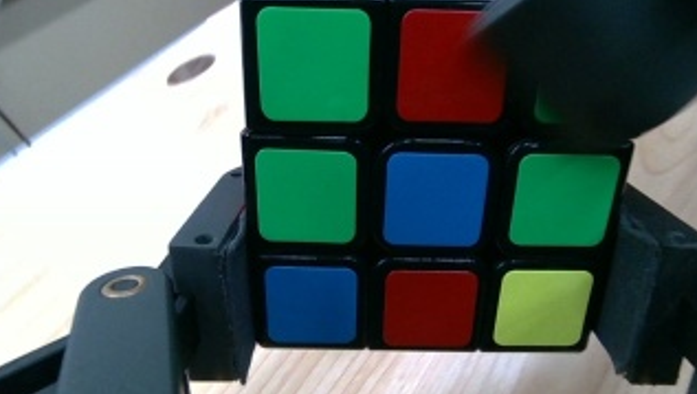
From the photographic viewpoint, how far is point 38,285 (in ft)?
0.906

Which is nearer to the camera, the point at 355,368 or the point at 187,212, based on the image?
the point at 355,368

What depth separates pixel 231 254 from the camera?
0.074m

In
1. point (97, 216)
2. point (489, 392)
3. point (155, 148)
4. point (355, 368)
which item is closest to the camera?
point (489, 392)

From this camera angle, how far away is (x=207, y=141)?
329 mm

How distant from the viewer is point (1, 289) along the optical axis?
0.942 feet

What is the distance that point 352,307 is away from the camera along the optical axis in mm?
82

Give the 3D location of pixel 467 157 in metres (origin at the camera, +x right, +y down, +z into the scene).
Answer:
(0.018, -0.006, 0.073)

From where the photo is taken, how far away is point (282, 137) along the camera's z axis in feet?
0.243

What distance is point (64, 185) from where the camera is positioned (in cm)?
35.7

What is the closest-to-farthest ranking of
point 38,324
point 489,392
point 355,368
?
point 489,392
point 355,368
point 38,324

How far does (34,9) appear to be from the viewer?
1.323m

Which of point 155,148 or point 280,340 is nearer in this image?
point 280,340

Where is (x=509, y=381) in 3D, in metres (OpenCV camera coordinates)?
(0.051, 0.058, 0.149)

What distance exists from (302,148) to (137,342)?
35mm

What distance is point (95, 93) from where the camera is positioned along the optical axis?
1.494 meters

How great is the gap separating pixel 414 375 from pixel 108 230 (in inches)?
8.52

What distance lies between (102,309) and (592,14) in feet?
0.257

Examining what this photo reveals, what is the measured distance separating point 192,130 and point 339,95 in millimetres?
303

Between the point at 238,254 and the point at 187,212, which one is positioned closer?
the point at 238,254

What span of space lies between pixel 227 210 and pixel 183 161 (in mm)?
256

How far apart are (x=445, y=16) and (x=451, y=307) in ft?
0.154

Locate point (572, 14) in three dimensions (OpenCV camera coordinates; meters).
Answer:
(0.032, -0.026, 0.066)
